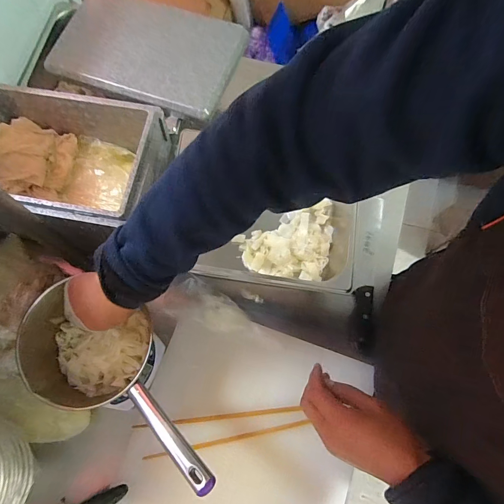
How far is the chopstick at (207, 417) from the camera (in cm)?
54.2
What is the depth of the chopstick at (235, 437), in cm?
53.3
